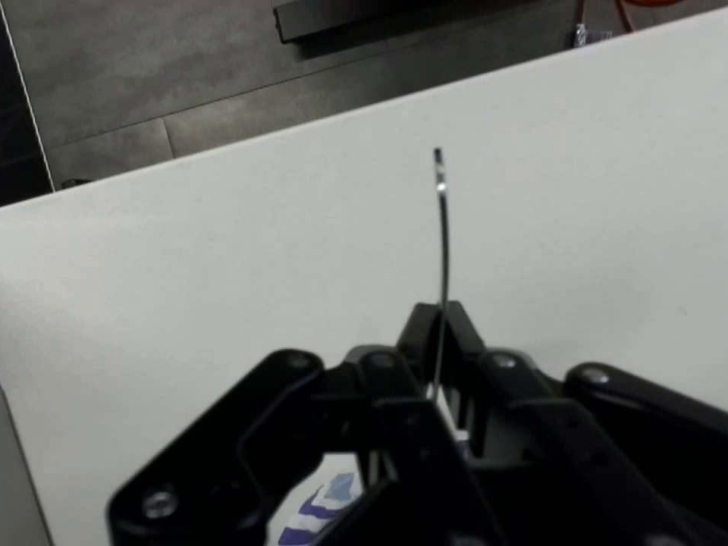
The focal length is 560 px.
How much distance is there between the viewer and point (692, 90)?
217 millimetres

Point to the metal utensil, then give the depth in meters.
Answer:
[445, 242], 0.228 meters

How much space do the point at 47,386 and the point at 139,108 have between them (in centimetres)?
102.5

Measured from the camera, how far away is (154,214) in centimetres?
23.7

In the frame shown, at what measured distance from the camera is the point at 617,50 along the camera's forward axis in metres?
0.217

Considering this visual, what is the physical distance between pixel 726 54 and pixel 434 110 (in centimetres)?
10.6

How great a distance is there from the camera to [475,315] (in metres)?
0.234

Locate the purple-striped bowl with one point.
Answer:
(318, 508)

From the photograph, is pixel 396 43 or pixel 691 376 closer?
pixel 691 376

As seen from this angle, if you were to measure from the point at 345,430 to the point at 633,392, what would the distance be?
0.195 ft

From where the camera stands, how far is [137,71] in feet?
3.696

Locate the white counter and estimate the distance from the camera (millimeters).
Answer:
[179,287], 241 millimeters

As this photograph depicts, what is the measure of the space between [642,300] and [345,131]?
0.448ft

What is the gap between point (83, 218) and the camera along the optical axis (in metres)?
0.239

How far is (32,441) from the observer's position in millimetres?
256

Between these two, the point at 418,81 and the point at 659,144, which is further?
the point at 418,81

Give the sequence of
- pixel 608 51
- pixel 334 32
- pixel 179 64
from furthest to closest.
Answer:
pixel 179 64 → pixel 334 32 → pixel 608 51

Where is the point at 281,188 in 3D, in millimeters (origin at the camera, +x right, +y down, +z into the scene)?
(-35, -35, 232)

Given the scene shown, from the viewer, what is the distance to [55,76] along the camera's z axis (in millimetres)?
1142

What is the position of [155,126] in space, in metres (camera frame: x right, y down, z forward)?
(-0.437, -0.308, 1.143)
